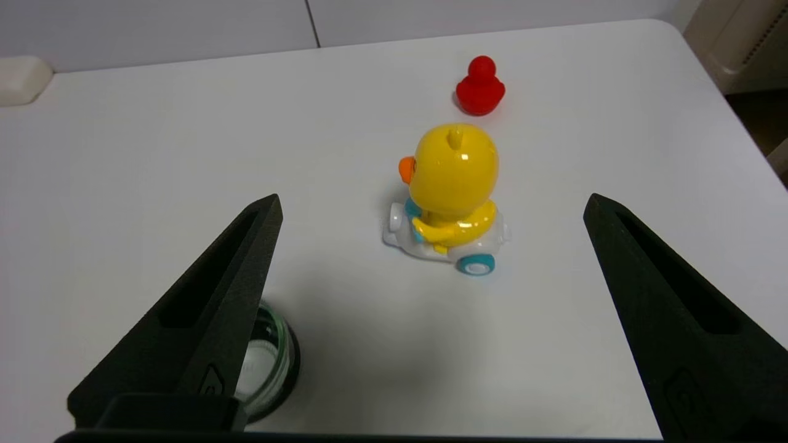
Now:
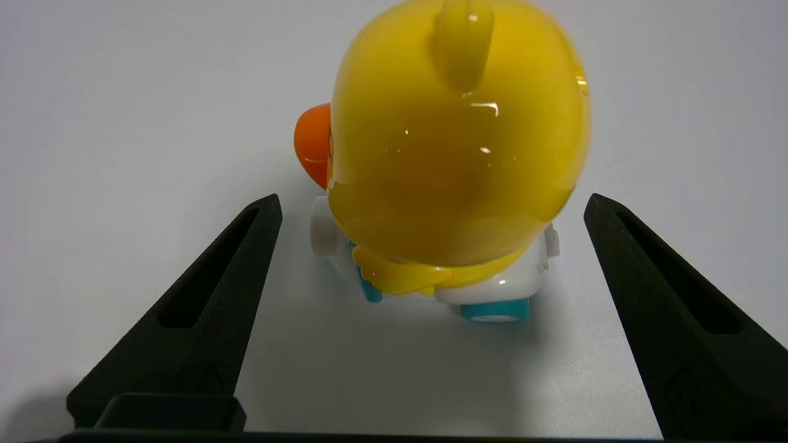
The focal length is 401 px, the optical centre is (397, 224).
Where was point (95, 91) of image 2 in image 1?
[260, 149]
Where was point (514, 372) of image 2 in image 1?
[487, 301]
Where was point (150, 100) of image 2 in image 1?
[292, 155]
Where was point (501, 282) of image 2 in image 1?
[479, 244]
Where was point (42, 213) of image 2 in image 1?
[232, 210]
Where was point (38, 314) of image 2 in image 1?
hidden
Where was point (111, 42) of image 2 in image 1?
[270, 123]
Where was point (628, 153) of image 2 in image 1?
[559, 196]
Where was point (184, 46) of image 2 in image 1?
[311, 127]
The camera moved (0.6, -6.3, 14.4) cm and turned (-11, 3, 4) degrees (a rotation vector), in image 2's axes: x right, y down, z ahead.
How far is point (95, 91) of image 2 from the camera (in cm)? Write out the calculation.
Match in image 1: (260, 149)
Lens distortion: small
With the camera's turn undone = (260, 149) rotated by (11, -3, -4) degrees = (220, 74)
Shift in x = 220 - 95 = 125 px
Pixels from centre = 220 - 397 = -177 px
Depth = (focal length * move right - pixels from centre * move ahead) / shift = (401 * 0.6 - (-177) * 14.4) / 125 = (240.6 - (-2548.8)) / 125 = 2789.4 / 125 = 22.3 cm
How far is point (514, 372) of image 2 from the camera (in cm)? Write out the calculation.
Match in image 1: (487, 301)
Lens distortion: small
With the camera's turn undone = (487, 301) rotated by (11, -3, -4) degrees = (466, 217)
Shift in y = 217 - 372 = -155 px
Pixels from centre = 217 - 224 = -7 px
Depth = (focal length * move down - pixels from centre * move ahead) / shift = (401 * (-6.3) - (-7) * 14.4) / (-155) = (-2526.3 - (-100.8)) / (-155) = -2425.5 / (-155) = 15.6 cm
